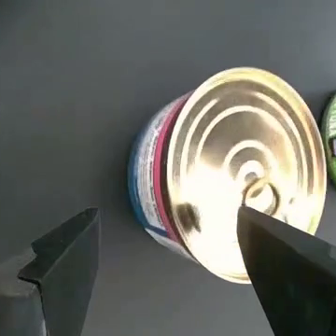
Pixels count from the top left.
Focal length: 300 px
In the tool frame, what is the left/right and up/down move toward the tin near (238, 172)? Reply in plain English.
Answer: Aiming the tool tip at the tin near (238, 172) without moving forward requires 2.9 cm to the right and 1.4 cm up.
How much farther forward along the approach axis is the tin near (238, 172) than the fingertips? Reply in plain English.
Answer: Ignoring sideways offset, the tin near (238, 172) is ahead of the fingertips along the gripper's axis by 1.5 cm.
